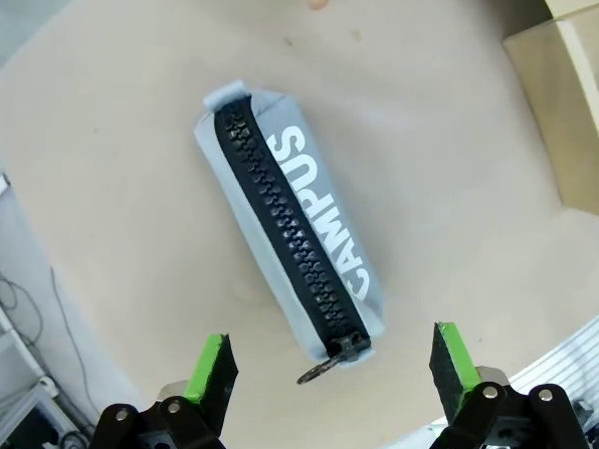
Distance from camera: which is greater, the spot at (97, 213) or the spot at (221, 389)? Format: JSON

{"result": "spot at (97, 213)"}

Checking: how far is the spot at (239, 385) from my camera right now? [cm] Format: JSON

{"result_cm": 35.5}

Give me the depth of the spot at (20, 194). [cm] Format: JSON

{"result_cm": 30.6}

Which is the far one, the spot at (332, 242) or the spot at (46, 371)? Format: JSON

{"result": "spot at (46, 371)"}

Where along the depth axis is the spot at (344, 331), counting from the camera? [cm] Format: JSON

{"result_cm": 24.8}

How far does the spot at (239, 385) sit from the spot at (97, 213)? [cm] Format: JSON

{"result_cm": 22.6}

